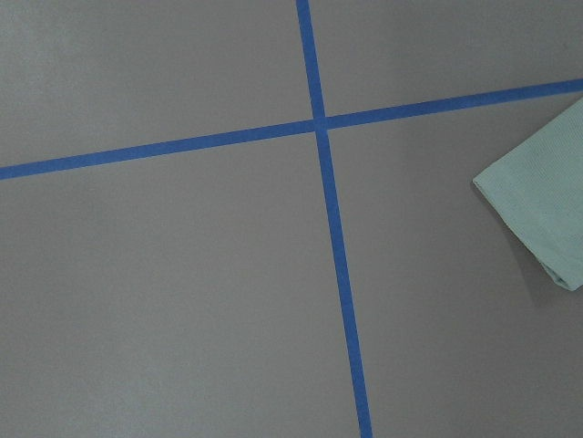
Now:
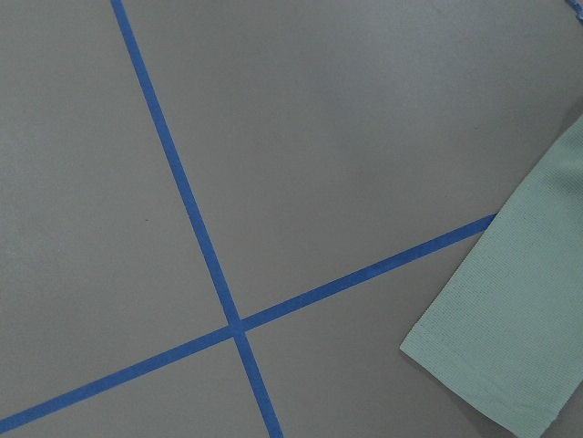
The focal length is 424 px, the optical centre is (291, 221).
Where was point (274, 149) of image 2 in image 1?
out of view
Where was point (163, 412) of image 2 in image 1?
[235, 184]
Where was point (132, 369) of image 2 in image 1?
[213, 137]
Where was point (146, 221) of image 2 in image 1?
out of view
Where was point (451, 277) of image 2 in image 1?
[544, 126]
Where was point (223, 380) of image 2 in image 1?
[297, 168]
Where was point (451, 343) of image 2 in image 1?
[523, 187]
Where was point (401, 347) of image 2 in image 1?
[474, 179]
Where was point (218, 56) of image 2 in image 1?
out of view
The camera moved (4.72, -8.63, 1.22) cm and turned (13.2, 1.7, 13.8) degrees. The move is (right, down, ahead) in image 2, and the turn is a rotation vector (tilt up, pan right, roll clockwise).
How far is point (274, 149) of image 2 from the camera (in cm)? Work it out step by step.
In image 1: out of view, so can't triangulate
Estimated depth ≈ 37.0 cm
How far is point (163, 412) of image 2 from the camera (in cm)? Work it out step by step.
In image 1: (235, 184)
Lens distortion: small
Without the rotation = (235, 184) rotated by (-13.2, -1.7, -13.8) degrees = (226, 298)
Parallax in y = 298 - 412 = -114 px
Pixels from centre = 298 - 221 = 77 px
Depth = (focal length · move down - pixels from centre · move ahead) / parallax = (424 · (-8.63) - 77 · 1.22) / (-114) = (-3659.12 - 93.94) / (-114) = -3753.06 / (-114) = 32.9 cm
